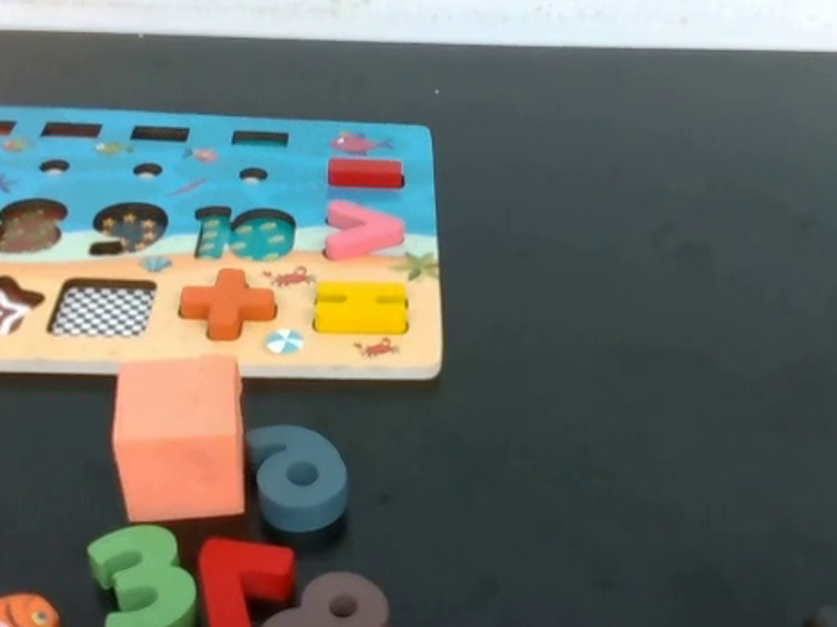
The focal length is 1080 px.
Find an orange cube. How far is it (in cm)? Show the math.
Position in the image: (176, 438)
Opposite edges: (173, 361), (182, 523)
Size in the image = √((182 − 173)² + (523 − 361)²) = 162 px
Actual size ≈ 4.5 cm
Depth = focal length × actual size ÷ size in the image = 1080 × 4.5 ÷ 162 = 30.0 cm
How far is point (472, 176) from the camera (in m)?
0.448
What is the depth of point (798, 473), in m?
0.326
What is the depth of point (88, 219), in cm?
40.9
